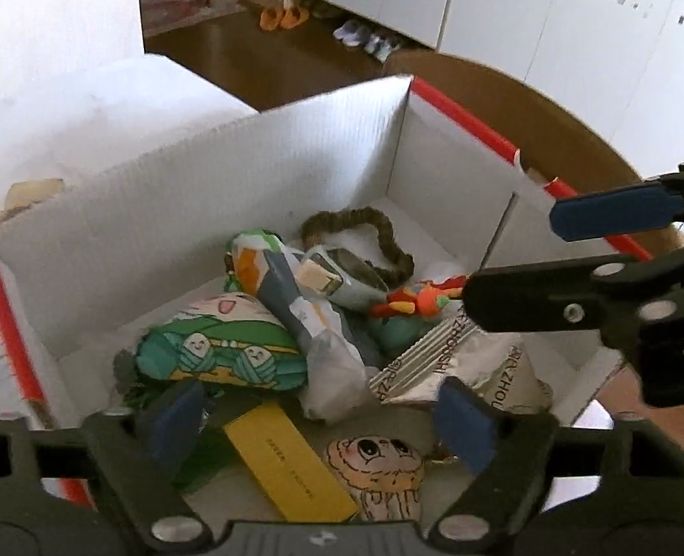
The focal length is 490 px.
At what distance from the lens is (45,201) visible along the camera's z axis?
0.19 metres

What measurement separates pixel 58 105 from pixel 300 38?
6.779 feet

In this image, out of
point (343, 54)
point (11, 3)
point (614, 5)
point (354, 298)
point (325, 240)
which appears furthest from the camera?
point (343, 54)

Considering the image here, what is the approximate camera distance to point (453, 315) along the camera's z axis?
9.66 inches

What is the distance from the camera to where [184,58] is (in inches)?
78.06

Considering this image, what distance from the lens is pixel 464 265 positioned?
345mm

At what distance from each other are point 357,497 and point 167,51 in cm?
231.6

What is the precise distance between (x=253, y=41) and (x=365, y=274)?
224.8 centimetres

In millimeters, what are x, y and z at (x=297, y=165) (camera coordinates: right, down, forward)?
(-27, -69, 294)

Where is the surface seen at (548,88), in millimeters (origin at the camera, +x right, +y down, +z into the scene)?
(772, -692, 1593)

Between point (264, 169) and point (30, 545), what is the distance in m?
0.25

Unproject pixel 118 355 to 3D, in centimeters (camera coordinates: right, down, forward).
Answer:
(-12.6, 4.4, 25.3)

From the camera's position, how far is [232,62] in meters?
2.00

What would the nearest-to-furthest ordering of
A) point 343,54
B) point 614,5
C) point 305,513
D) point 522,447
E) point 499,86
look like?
point 522,447, point 305,513, point 499,86, point 614,5, point 343,54

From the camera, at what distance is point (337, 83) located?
1.96 m

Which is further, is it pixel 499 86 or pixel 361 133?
pixel 499 86

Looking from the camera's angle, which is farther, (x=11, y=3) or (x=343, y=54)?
(x=343, y=54)

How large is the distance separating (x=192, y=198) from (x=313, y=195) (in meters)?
0.09

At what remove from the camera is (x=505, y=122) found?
0.51 meters

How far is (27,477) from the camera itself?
6.4 cm

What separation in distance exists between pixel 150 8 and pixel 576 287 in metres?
2.86

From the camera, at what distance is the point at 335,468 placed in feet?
0.72

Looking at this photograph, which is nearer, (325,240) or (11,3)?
(325,240)
